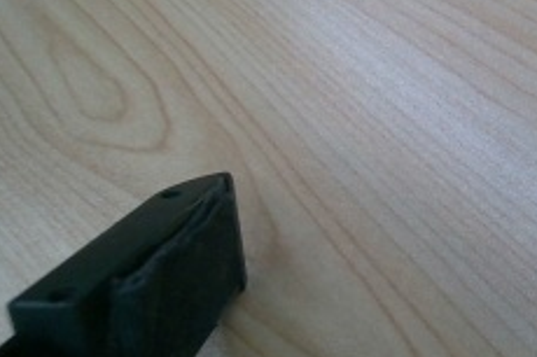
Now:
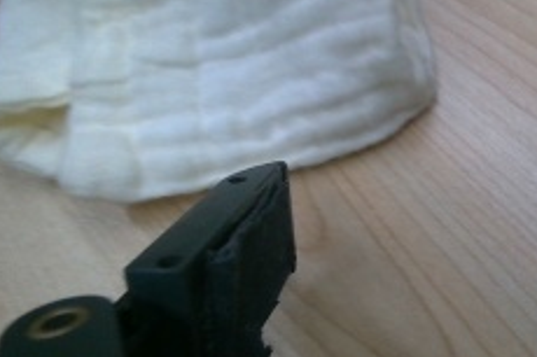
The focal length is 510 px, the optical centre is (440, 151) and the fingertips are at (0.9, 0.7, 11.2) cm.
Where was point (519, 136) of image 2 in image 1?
[487, 128]
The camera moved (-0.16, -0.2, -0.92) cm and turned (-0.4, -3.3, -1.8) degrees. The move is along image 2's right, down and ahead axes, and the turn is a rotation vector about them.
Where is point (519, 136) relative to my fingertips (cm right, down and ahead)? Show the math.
In image 1: (487, 128)
Lens distortion: small
Corrected for the turn = (487, 128) rotated by (0.4, 3.3, 1.8) degrees = (518, 126)
Parallax in y = 126 - 136 = -10 px
Pixels from centre = 126 - 151 = -25 px
Depth = (focal length · move down - pixels from centre · move ahead) / parallax = (510 · (-0.2) - (-25) · (-0.92)) / (-10) = (-102 - 23) / (-10) = -125 / (-10) = 12.5 cm
Right of the camera = (x - centre x) · depth / focal length = (519 - 440) · 12.5 / 510 = 1.9 cm
Down from the camera = (y - centre y) · depth / focal length = (136 - 151) · 12.5 / 510 = -0.4 cm
From the fingertips = (right, down, depth) - fingertips = (1.9, -0.4, 12.5) - (0.9, 0.7, 11.2) = (1.0, -1.1, 1.3) cm
If I closed now, would that point be between the fingertips? no
